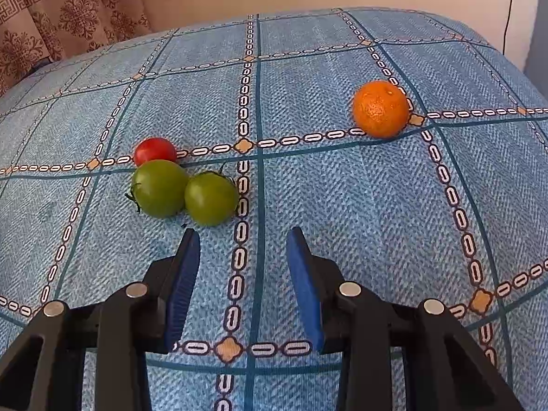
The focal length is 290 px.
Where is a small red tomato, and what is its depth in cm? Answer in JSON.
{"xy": [154, 148], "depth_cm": 18.1}
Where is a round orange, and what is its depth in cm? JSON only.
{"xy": [380, 111], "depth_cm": 15.9}
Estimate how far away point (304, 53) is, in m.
0.270
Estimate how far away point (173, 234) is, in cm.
16.0
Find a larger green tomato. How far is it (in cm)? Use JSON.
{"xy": [159, 182], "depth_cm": 15.3}
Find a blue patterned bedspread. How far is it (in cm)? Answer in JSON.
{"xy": [483, 211], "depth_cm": 11.8}
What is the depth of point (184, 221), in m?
0.164
